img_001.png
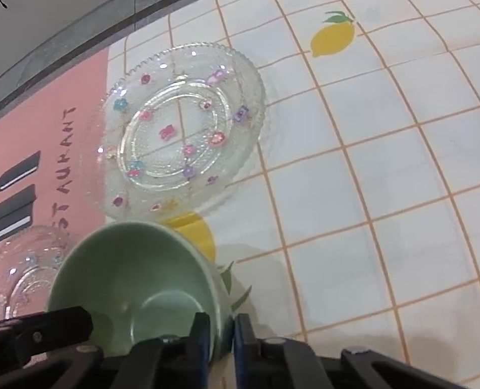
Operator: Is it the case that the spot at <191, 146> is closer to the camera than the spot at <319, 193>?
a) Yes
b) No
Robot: b)
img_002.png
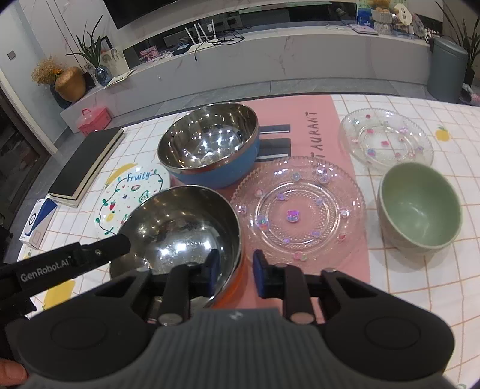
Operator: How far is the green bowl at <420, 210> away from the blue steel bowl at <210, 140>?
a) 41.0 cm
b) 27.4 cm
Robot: b)
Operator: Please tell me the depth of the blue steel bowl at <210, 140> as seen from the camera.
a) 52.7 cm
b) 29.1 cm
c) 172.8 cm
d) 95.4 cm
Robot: b)
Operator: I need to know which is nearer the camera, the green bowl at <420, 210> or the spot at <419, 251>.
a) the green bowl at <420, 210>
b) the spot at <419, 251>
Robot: b)
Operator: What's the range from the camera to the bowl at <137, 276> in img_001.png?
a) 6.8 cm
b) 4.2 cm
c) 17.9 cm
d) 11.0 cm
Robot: c)
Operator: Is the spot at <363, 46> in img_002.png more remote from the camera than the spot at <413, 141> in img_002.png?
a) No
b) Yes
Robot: b)
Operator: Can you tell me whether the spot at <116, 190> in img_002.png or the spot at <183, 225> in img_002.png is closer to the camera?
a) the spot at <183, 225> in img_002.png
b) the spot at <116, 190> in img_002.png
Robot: a)
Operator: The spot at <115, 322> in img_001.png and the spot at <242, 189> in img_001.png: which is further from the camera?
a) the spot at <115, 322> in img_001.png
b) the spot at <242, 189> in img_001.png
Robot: b)
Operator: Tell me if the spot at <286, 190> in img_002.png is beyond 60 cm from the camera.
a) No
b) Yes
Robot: a)
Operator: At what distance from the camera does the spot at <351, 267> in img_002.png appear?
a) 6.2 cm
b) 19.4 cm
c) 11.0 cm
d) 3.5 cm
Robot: b)
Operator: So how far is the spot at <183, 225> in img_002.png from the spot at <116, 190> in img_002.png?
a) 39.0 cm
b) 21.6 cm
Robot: b)
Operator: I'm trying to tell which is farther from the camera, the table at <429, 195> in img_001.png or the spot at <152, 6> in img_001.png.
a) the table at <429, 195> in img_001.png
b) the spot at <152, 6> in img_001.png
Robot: b)
